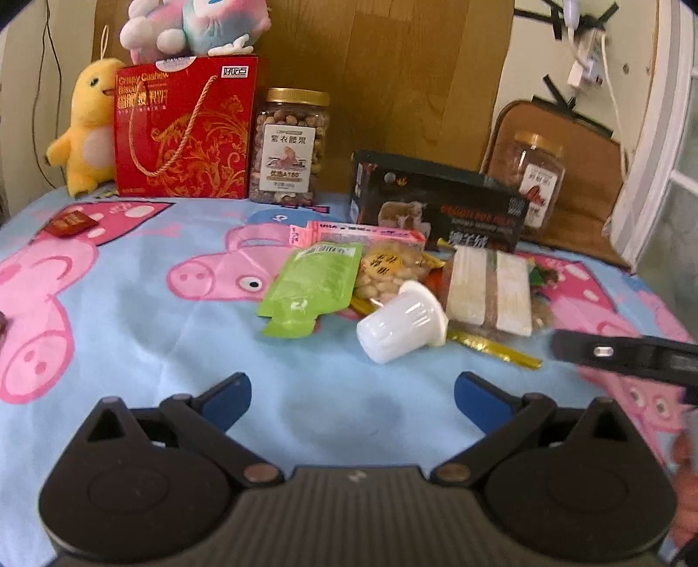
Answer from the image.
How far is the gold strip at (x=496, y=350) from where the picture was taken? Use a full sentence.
Measured from the camera, the gold strip at (x=496, y=350) is 21.3 cm away.

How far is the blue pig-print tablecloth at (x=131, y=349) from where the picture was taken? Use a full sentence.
Measured from the camera, the blue pig-print tablecloth at (x=131, y=349) is 16.4 cm away.

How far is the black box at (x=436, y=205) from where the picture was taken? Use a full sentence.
Measured from the camera, the black box at (x=436, y=205) is 31.7 cm away.

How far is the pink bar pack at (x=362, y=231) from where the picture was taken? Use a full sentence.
Measured from the camera, the pink bar pack at (x=362, y=231) is 30.3 cm away.

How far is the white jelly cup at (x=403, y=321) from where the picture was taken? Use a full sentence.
Measured from the camera, the white jelly cup at (x=403, y=321) is 18.9 cm away.

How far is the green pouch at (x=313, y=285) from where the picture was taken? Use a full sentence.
Measured from the camera, the green pouch at (x=313, y=285) is 22.5 cm away.

